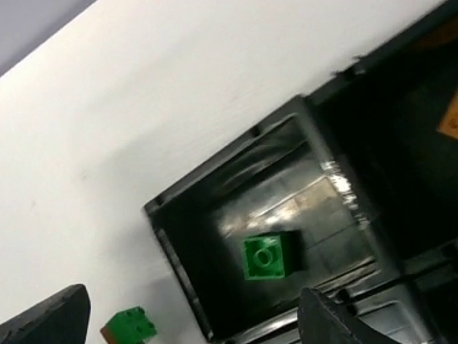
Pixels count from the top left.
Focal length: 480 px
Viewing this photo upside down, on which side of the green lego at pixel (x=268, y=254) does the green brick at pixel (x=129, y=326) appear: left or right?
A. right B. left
A

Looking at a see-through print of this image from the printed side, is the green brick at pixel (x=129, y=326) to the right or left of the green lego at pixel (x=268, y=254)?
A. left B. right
A

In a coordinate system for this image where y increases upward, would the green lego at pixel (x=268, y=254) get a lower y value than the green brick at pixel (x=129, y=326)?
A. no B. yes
A

